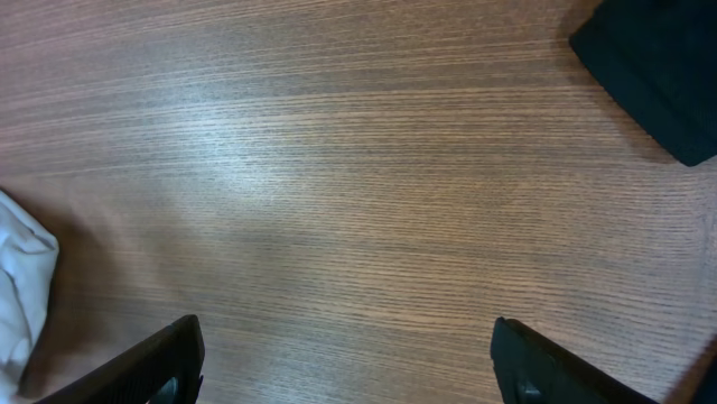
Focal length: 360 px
Relative to the camera, the spot at pixel column 519, row 75 sits at a depth of 20 centimeters.
The spot at pixel column 178, row 57 lies at roughly 26 centimeters from the camera.
Along the camera's viewing axis, the spot at pixel column 653, row 117 is 18 centimeters out.
The spot at pixel column 193, row 240 has a depth from the camera of 27 centimeters.
Measured in 3D, the distance from the spot at pixel column 178, row 57 to the spot at pixel column 653, row 117 is 30 centimeters.
The 3D distance between the spot at pixel column 406, row 255 and the spot at pixel column 519, row 75 comes to 12 centimeters.
